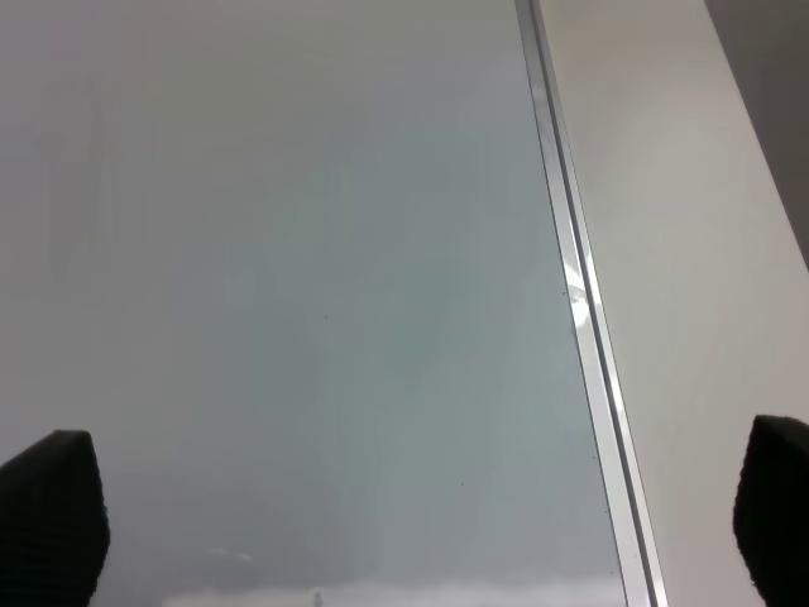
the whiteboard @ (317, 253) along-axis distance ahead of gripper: 30.8 centimetres
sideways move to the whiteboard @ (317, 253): 5.1 centimetres left
